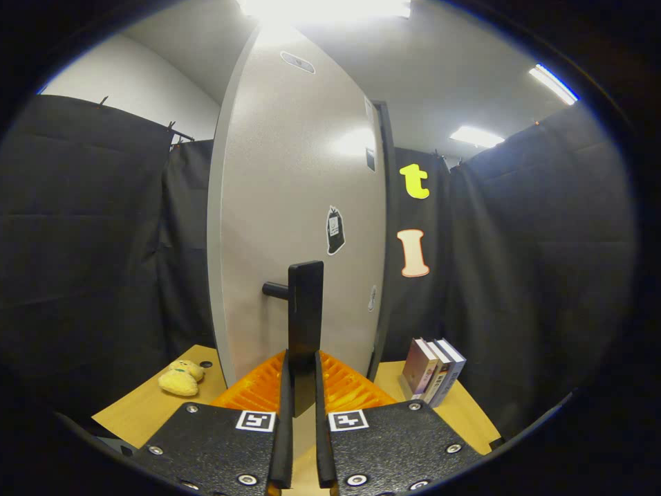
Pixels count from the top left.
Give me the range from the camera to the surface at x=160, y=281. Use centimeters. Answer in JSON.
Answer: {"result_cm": 90.3}
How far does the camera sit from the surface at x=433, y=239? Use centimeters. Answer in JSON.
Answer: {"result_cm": 131.4}
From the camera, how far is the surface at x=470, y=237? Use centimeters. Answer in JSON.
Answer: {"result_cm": 111.6}
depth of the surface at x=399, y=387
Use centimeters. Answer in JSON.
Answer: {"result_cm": 59.2}
